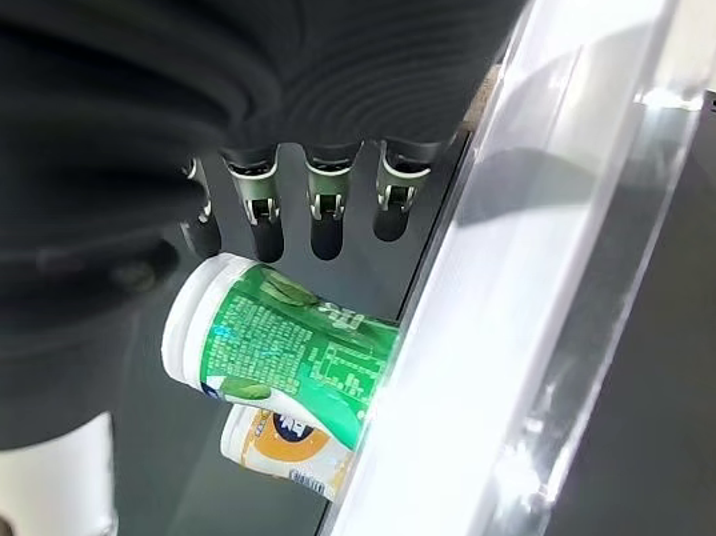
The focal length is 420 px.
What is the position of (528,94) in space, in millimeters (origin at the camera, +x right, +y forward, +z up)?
(36, 97, 37)

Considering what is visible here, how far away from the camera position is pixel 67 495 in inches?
2.50

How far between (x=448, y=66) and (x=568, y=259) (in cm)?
4.1

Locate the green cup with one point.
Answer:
(283, 343)

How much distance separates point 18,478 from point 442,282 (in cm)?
8.4

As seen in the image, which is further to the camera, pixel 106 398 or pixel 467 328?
pixel 467 328

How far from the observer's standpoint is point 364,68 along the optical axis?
0.066m

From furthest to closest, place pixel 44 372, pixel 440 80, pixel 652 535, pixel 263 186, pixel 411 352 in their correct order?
pixel 652 535 → pixel 263 186 → pixel 411 352 → pixel 440 80 → pixel 44 372

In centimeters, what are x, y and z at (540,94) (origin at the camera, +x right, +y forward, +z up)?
(3.8, 9.5, 3.6)

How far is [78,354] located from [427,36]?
0.220ft

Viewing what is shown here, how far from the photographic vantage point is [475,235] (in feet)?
0.310

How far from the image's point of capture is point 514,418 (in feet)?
0.267

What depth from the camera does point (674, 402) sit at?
1.218 ft

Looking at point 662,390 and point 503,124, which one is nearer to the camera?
point 503,124

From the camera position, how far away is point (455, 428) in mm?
85

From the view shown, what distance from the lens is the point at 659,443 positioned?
1.214 feet

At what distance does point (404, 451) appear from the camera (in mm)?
91

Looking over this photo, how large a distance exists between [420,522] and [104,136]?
0.087 m
